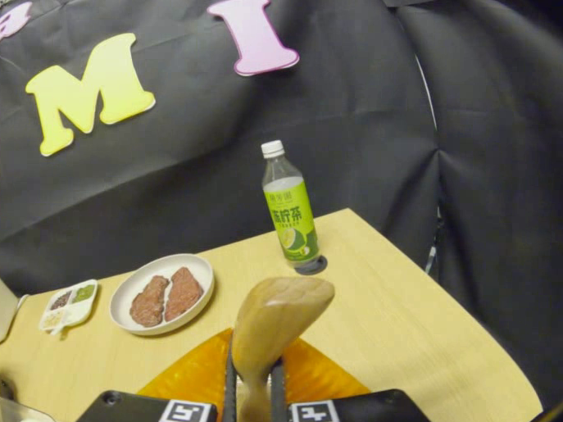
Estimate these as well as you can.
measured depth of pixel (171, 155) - 0.602 m
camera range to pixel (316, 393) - 0.076 m
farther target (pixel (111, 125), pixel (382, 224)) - Pixel (382, 224)
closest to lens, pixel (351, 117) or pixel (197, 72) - Pixel (197, 72)
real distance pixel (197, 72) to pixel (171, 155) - 0.255 m
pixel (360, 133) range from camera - 0.677 m
